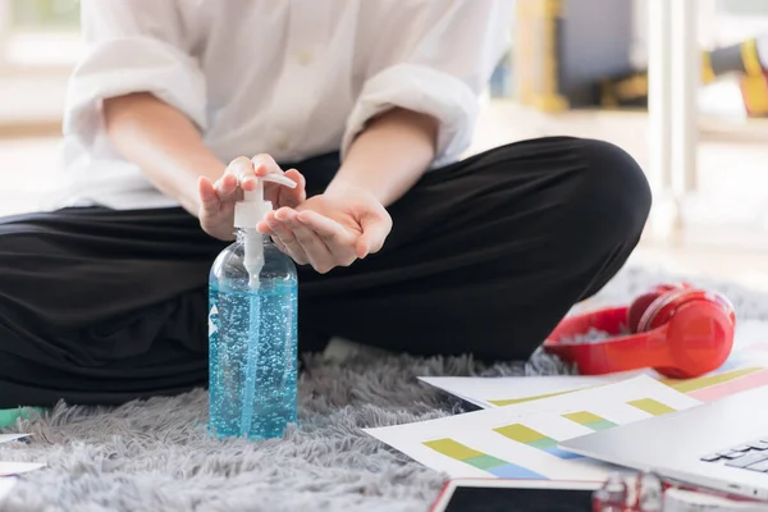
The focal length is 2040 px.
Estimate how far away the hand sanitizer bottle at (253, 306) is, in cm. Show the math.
Endpoints: (260, 178), (258, 438)
Physical size ≈ 20.8 cm
Size in the image = sqrt((260 - 258)^2 + (438 - 178)^2) = 260 px
Distance = focal length * physical size / size in the image = 2040 * 20.8 / 260 = 163.2 cm
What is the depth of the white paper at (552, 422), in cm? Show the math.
Endpoints: (410, 457), (701, 402)
Physical size ≈ 23.3 cm
Size in the image = sqrt((701 - 410)^2 + (457 - 402)^2) = 296 px
Distance = focal length * physical size / size in the image = 2040 * 23.3 / 296 = 160.6 cm
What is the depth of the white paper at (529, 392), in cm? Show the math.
Endpoints: (418, 379), (641, 374)
Physical size ≈ 19.2 cm
Size in the image = sqrt((641 - 418)^2 + (379 - 374)^2) = 223 px
Distance = focal length * physical size / size in the image = 2040 * 19.2 / 223 = 175.6 cm
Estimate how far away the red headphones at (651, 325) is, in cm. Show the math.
Endpoints: (547, 337), (734, 337)
Physical size ≈ 16.6 cm
Size in the image = 734 - 547 = 187 px
Distance = focal length * physical size / size in the image = 2040 * 16.6 / 187 = 181.1 cm
